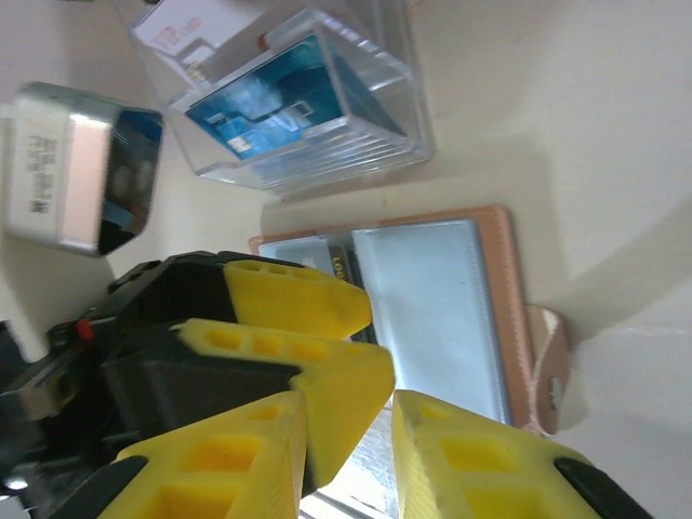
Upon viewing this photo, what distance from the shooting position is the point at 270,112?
6.80 inches

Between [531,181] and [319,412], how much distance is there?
0.344ft

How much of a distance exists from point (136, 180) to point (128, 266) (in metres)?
0.324

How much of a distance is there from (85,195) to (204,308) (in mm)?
72

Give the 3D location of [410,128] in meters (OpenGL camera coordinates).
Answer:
(0.027, 0.053, -0.172)

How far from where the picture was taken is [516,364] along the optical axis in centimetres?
17.1

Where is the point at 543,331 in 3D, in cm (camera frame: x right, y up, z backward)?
(7.5, -2.7, -16.0)

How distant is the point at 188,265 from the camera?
170 millimetres

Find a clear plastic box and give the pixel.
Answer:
(402, 124)

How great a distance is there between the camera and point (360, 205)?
201mm

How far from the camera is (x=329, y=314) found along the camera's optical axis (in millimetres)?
179

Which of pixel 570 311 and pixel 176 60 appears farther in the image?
pixel 176 60

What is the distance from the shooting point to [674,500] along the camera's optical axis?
14.7cm

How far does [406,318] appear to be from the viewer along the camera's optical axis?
0.197 m

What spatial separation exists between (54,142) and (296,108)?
0.277 ft

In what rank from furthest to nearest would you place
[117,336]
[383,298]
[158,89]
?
[158,89]
[383,298]
[117,336]

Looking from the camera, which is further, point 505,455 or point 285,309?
point 285,309

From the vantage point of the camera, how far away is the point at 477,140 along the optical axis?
0.155 m
